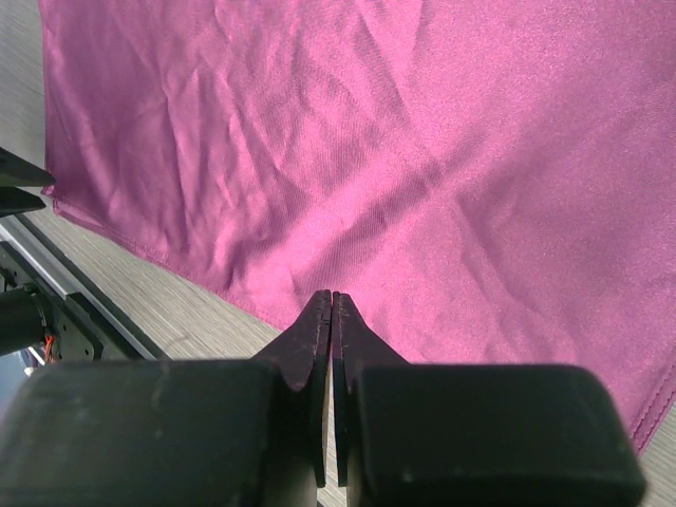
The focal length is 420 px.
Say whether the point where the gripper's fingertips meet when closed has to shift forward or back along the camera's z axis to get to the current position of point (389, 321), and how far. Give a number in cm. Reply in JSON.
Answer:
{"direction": "forward", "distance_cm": 8.4}

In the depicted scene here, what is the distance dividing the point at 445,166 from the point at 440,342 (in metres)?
0.092

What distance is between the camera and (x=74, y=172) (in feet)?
1.203

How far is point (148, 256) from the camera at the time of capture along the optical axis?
334 millimetres

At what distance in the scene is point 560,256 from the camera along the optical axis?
18.3 centimetres

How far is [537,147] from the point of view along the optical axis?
17.9 centimetres

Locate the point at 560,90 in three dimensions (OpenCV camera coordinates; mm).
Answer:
(92, -68, 171)

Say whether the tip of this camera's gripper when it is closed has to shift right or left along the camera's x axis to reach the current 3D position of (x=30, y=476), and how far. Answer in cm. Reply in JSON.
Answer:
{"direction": "left", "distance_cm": 2.0}

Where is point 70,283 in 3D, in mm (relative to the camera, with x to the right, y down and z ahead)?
(-276, 31, 420)

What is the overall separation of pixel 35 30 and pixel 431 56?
1.201ft

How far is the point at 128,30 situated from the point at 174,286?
0.193 meters

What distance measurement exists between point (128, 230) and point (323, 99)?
213 millimetres

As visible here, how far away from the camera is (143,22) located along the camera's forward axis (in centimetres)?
29.0

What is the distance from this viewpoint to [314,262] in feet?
0.826

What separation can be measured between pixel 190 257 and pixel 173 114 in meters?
0.103

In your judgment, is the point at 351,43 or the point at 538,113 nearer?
the point at 538,113

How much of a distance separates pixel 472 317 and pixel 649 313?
0.073m

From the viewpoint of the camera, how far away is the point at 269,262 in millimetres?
269

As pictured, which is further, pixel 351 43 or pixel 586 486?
pixel 351 43

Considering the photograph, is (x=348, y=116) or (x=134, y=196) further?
(x=134, y=196)

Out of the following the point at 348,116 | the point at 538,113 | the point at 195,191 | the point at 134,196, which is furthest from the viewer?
the point at 134,196

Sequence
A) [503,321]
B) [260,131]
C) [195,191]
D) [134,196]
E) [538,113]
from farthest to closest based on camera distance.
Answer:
[134,196] → [195,191] → [260,131] → [503,321] → [538,113]

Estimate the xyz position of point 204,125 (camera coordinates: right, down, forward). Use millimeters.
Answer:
(-91, -86, 278)

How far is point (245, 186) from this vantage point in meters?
0.269

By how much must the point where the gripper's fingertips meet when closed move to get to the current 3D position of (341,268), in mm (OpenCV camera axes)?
(4, -9, 93)

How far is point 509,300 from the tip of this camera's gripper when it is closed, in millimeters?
97

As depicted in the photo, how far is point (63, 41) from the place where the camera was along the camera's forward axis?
341mm
